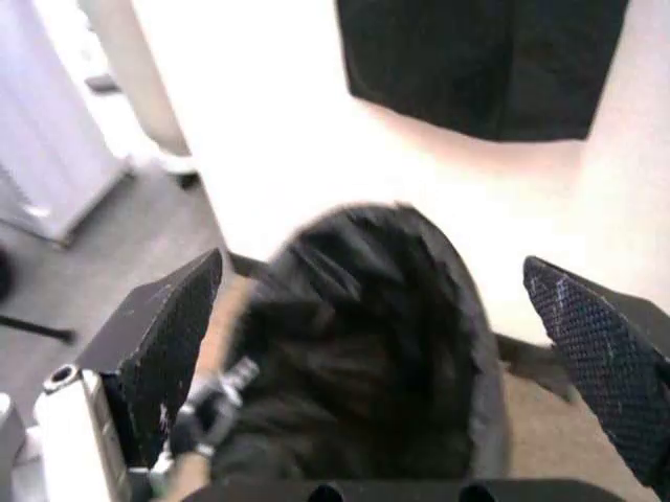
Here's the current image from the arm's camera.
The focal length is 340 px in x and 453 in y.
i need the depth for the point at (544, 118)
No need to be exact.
The point at (544, 118) sits 344 mm from the camera.

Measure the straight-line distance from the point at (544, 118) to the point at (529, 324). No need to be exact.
The point at (544, 118) and the point at (529, 324) sit about 345 mm from each other.

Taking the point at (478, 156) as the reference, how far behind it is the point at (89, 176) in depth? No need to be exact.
Along the optical axis, the point at (89, 176) is offset behind the point at (478, 156) by 720 mm.

